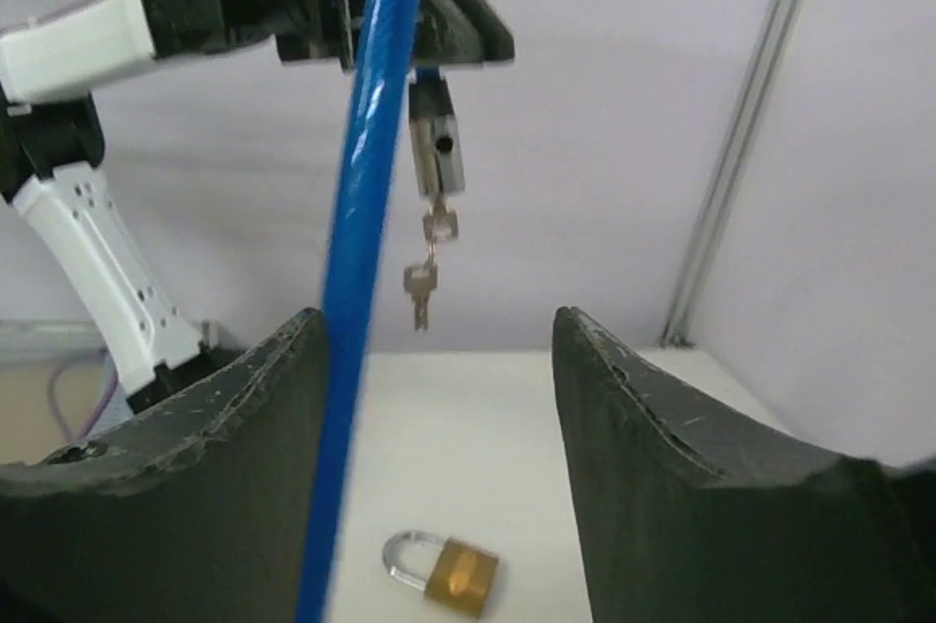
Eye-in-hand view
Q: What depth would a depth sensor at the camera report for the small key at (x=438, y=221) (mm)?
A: 363 mm
